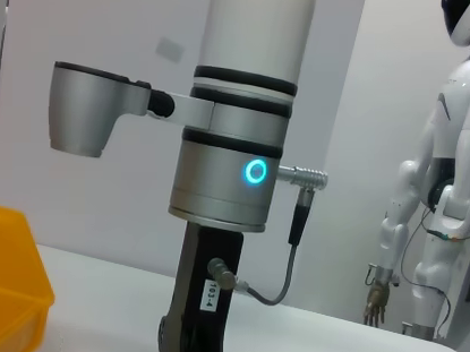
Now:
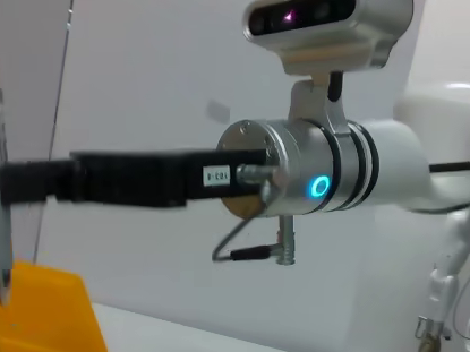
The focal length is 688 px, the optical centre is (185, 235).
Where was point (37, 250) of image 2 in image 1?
out of view
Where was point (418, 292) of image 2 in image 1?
[370, 240]
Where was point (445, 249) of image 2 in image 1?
[397, 198]
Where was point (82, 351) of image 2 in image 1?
[25, 288]
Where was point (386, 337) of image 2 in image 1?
[338, 284]
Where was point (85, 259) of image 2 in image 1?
[34, 201]
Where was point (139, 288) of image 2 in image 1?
[90, 230]
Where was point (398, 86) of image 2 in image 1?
[350, 26]
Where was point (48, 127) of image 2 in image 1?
out of view
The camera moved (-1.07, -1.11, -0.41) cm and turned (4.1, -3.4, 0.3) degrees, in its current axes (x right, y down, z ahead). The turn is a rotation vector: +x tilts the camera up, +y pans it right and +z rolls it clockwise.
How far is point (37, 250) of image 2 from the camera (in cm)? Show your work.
Same point in image 1: out of view, so can't triangulate
Depth ≈ 87.6 cm
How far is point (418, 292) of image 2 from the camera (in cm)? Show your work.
Same point in image 1: (370, 240)
Lens distortion: small
With the camera's turn undone = (370, 240) rotated by (-4.1, 3.4, -0.3) degrees = (415, 289)
Parallax in x = 415 - 418 = -3 px, too small to triangulate
Depth ≈ 231.3 cm
